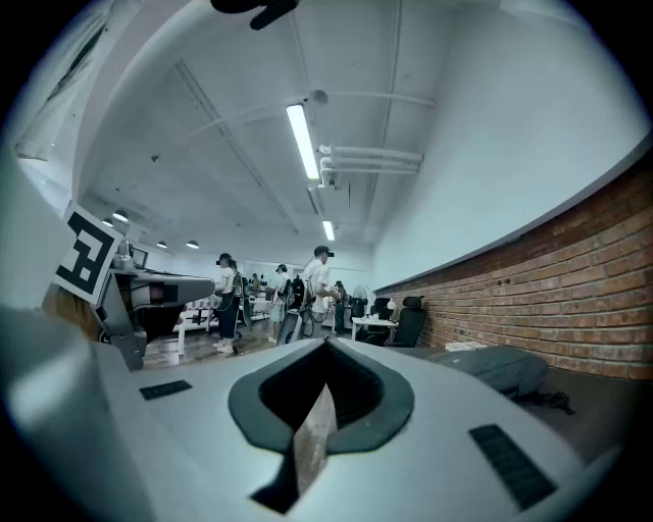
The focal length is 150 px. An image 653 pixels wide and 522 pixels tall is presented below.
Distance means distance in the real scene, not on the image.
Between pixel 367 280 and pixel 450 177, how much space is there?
378.4 centimetres

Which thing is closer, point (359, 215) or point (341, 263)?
point (359, 215)

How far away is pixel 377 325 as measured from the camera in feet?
6.62

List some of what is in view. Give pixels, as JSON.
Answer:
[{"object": "bag", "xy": [499, 368]}]

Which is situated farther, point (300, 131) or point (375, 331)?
point (375, 331)

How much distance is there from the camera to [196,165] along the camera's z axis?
229.2cm

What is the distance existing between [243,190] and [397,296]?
13.130ft

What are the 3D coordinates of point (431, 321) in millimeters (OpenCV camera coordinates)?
(1133, 663, 1442)

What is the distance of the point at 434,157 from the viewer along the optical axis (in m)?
1.23

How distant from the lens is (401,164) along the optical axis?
1664 mm

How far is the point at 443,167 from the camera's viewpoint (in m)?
1.10

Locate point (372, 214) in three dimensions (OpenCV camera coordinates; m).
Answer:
(1.025, -1.066, 3.341)

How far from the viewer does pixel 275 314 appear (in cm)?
277.5

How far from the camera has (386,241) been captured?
333.3 centimetres

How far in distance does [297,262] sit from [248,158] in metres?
3.12

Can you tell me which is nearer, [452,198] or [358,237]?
[452,198]

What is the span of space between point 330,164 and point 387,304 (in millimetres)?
2270

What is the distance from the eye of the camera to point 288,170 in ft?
8.49
